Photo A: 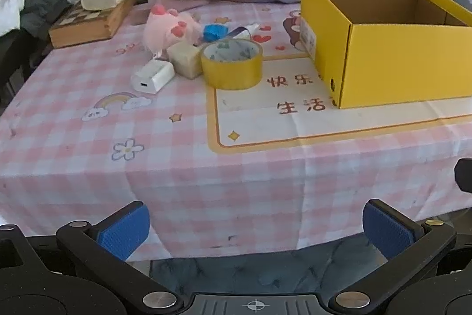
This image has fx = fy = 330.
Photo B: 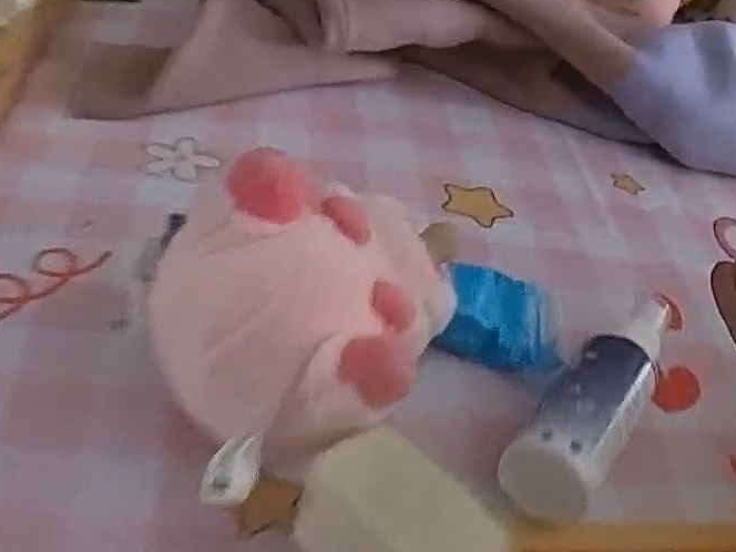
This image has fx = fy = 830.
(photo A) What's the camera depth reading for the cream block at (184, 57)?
Relative to the camera, the cream block at (184, 57) sits at a depth of 47.1 centimetres.
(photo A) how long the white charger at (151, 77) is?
Measured along its longest side, the white charger at (151, 77) is about 6.6 centimetres.
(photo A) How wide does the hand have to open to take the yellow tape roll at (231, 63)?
A gripper closing on the yellow tape roll at (231, 63) needs an opening of about 8.6 centimetres.
